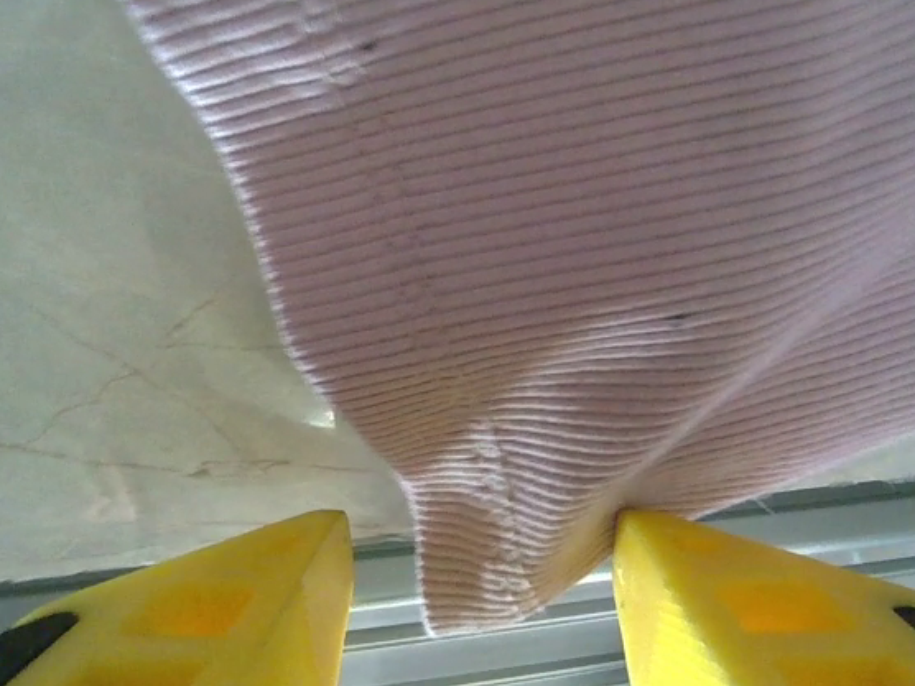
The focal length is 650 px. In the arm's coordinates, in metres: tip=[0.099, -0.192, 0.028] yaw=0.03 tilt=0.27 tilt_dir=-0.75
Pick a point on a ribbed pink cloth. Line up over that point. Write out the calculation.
Ribbed pink cloth: at (627, 191)
Spot straight below the gripper: (480, 533)
Error right in the image ≈ 0.017 m
Error up in the image ≈ 0.053 m
Image right, in the arm's axes = (cos(yaw), sin(yaw)) = (cos(0.03), sin(0.03)) = (1.000, 0.030)
Image up, in the arm's axes = (-sin(yaw), cos(yaw)) = (-0.030, 1.000)
Move = error right × image right + error up × image up = 0.017 × (1.000, 0.030) + 0.053 × (-0.030, 1.000) = (0.015, 0.054) m
Goal = tip + move = (0.099, -0.192) + (0.015, 0.054) = (0.114, -0.138) m
Distance to move = √(0.015² + 0.054²) = 0.056 m
Lined up to begin with (within 0.02 m)? 0.056 ≥ 0.02, so no
